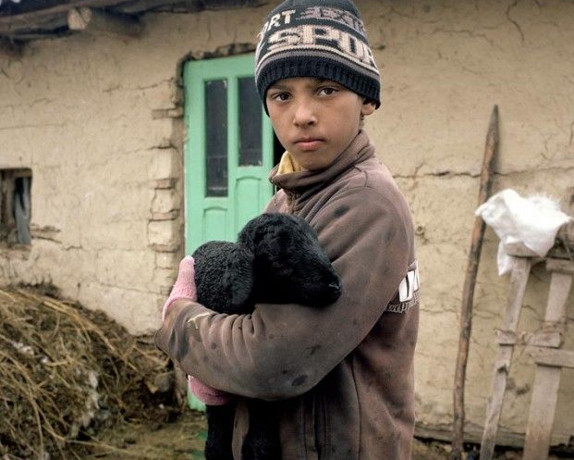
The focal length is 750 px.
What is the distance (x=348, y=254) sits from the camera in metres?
1.26

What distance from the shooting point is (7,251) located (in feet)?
20.9

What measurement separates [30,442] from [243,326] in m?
3.50

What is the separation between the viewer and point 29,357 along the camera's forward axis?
4720mm

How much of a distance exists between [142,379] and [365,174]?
14.2ft

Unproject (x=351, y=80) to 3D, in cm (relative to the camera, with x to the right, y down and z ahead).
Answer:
(12, -28, 140)

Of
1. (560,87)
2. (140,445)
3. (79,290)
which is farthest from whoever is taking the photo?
(79,290)

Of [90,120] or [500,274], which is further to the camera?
[90,120]

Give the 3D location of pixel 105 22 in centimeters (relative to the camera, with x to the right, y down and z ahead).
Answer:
(-121, -138, 497)

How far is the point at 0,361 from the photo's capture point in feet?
14.9

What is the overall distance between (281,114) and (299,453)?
633mm

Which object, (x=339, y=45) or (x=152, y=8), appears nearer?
(x=339, y=45)

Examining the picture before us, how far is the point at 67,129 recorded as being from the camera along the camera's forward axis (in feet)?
19.2

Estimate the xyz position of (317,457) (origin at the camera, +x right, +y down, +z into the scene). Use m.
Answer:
(0.05, 0.41, 1.35)

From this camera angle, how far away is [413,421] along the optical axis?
4.95 ft

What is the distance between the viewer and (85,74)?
569 cm

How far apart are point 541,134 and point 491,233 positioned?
583 mm

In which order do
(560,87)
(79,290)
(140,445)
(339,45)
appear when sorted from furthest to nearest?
(79,290) > (140,445) > (560,87) > (339,45)

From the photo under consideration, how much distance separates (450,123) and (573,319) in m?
1.23

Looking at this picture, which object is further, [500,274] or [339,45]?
[500,274]

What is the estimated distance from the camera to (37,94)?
19.9 ft

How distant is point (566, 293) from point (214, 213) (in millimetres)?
2331

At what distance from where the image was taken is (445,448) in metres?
4.26
